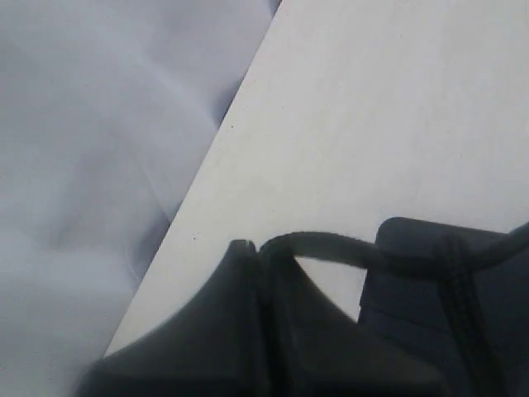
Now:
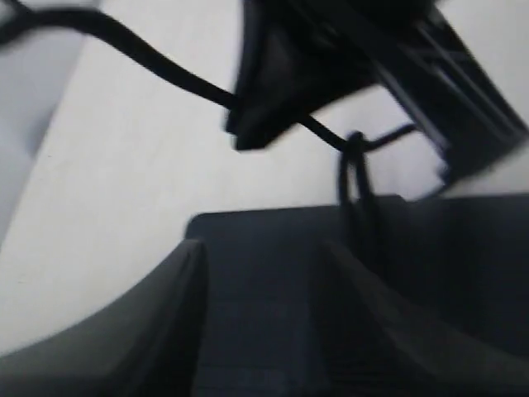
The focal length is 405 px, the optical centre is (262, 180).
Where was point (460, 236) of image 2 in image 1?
out of view
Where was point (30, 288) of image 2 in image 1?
[202, 249]
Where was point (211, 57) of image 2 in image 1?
[419, 52]
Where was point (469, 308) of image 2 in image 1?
out of view
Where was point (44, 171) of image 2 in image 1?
[229, 144]
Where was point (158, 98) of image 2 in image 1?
[351, 89]
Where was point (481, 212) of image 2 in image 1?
out of view
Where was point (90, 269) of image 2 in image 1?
[258, 246]
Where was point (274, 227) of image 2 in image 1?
[497, 259]
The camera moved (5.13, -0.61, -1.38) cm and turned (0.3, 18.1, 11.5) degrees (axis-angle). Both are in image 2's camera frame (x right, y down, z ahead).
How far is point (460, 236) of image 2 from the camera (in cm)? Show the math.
In image 1: out of view, so can't triangulate
Depth ≈ 23.0 cm
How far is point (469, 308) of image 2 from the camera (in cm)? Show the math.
In image 1: out of view, so can't triangulate
Depth ≈ 21.6 cm
